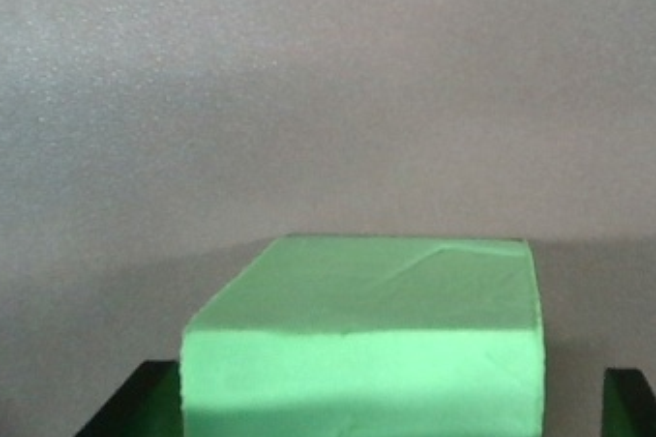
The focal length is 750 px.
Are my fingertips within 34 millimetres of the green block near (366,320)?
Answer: no
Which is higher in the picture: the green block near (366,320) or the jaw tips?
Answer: the green block near (366,320)
